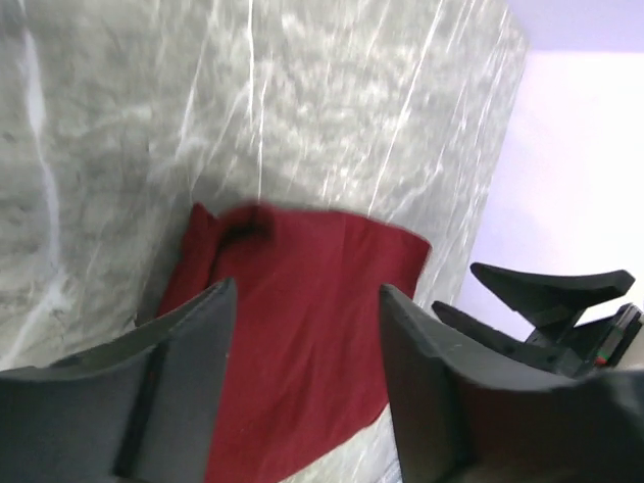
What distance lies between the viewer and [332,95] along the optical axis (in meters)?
0.260

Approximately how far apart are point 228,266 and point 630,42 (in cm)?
60.3

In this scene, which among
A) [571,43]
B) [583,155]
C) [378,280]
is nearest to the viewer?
[378,280]

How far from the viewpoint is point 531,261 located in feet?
2.115

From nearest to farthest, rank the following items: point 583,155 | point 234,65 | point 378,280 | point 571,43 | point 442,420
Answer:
point 442,420 → point 234,65 → point 378,280 → point 571,43 → point 583,155

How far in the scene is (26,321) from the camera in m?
0.154

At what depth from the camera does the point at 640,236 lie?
1.837 ft

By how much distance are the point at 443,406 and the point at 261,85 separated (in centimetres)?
18.9

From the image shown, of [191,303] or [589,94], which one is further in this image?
[589,94]

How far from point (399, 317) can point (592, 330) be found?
236 mm

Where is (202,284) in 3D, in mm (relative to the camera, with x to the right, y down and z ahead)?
(-58, 21, 195)

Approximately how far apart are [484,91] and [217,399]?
1.619ft

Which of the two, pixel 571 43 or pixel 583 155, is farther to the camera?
pixel 583 155

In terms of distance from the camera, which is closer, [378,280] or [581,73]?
[378,280]

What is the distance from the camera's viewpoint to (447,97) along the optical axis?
407mm

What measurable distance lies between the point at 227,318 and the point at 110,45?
0.364 ft

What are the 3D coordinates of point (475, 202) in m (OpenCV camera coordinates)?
(0.233, -0.059, 0.607)

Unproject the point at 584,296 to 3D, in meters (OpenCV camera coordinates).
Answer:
(0.194, 0.041, 0.292)

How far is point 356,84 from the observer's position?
0.912 ft

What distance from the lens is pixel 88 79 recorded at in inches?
5.76

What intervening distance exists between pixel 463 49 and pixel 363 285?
0.263 m

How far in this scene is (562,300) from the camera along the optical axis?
1.011ft

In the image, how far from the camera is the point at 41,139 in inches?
5.53
